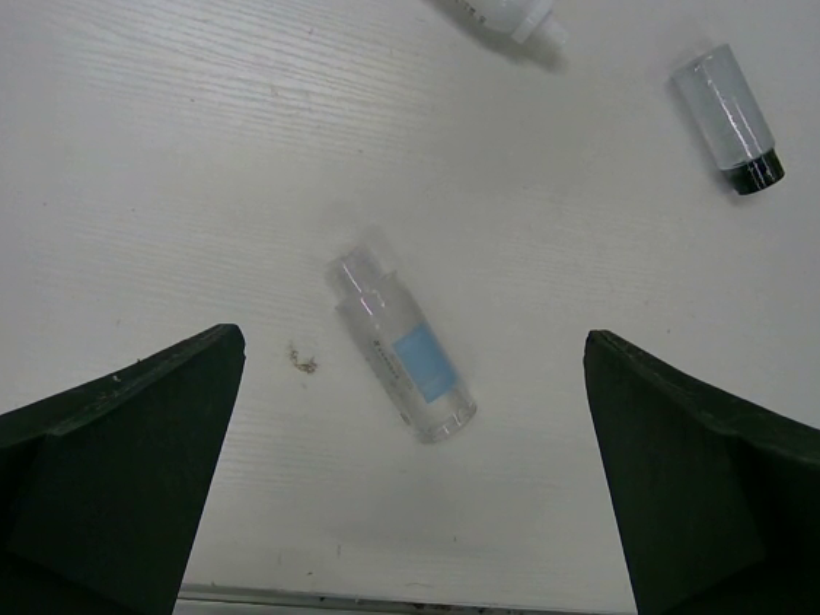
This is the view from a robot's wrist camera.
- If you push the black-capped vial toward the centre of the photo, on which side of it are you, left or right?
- right
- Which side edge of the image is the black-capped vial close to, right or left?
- right
